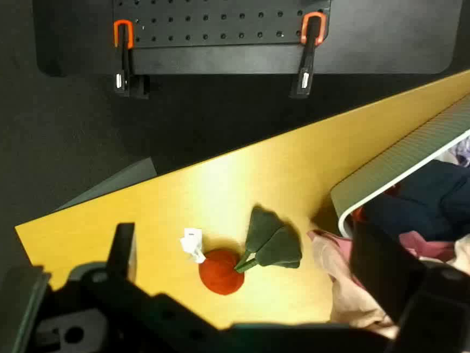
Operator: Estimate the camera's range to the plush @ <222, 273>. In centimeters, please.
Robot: 72.0 cm
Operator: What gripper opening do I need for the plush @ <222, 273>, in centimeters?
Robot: 6.6 cm
